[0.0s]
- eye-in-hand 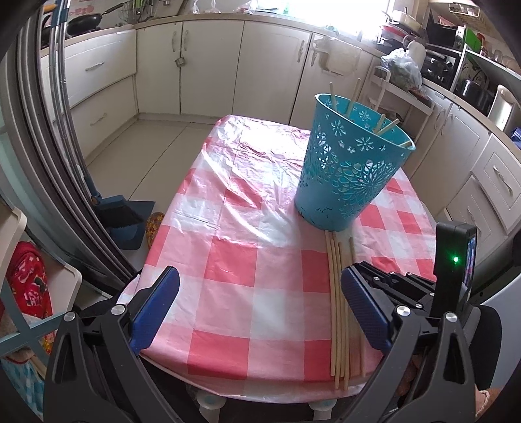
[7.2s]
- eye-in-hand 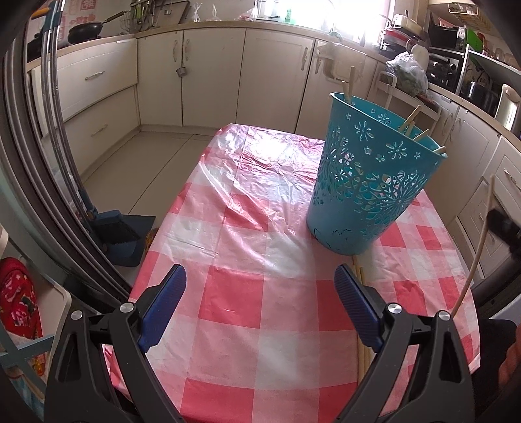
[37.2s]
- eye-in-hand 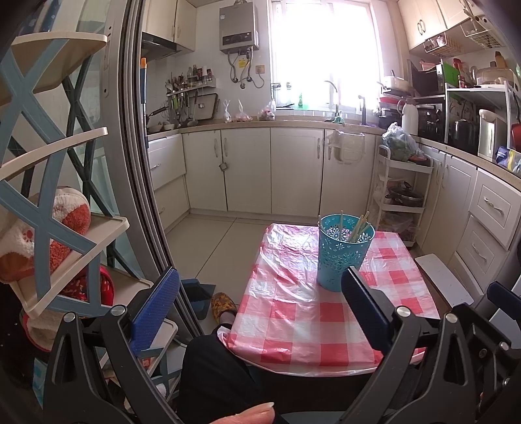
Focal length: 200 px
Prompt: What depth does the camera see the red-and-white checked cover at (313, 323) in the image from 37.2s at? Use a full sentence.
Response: The red-and-white checked cover at (313, 323) in the image from 37.2s sits 36.4 cm from the camera.

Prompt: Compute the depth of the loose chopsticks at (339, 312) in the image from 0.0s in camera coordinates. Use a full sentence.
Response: From the lens, the loose chopsticks at (339, 312) in the image from 0.0s is about 19.2 cm away.

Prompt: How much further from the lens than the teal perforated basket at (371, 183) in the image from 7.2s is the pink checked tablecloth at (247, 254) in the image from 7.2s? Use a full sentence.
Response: With the teal perforated basket at (371, 183) in the image from 7.2s set to zero depth, the pink checked tablecloth at (247, 254) in the image from 7.2s sits at 6.1 cm.

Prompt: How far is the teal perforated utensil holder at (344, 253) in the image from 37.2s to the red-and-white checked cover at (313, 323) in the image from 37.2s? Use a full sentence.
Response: The teal perforated utensil holder at (344, 253) in the image from 37.2s and the red-and-white checked cover at (313, 323) in the image from 37.2s sit about 16.2 cm from each other.

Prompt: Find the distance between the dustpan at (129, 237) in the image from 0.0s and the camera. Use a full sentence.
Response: Measured from the camera, the dustpan at (129, 237) in the image from 0.0s is 57.3 cm away.

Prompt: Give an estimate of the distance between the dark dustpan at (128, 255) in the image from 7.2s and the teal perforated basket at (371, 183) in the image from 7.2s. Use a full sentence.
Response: As the crow flies, the dark dustpan at (128, 255) in the image from 7.2s to the teal perforated basket at (371, 183) in the image from 7.2s is 66.7 cm.

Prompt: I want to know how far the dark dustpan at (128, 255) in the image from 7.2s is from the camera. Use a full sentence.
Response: Relative to the camera, the dark dustpan at (128, 255) in the image from 7.2s sits at a depth of 53.6 cm.

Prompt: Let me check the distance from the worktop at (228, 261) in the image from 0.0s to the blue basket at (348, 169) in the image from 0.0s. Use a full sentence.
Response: The real-world distance between the worktop at (228, 261) in the image from 0.0s and the blue basket at (348, 169) in the image from 0.0s is approximately 16.4 cm.

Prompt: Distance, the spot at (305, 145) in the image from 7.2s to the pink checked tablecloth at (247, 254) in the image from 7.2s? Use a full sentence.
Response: Measured point to point, the spot at (305, 145) in the image from 7.2s and the pink checked tablecloth at (247, 254) in the image from 7.2s are 29.4 cm apart.

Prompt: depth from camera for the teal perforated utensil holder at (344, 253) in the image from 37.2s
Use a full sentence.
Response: Looking through the camera, the teal perforated utensil holder at (344, 253) in the image from 37.2s is about 37.9 cm away.

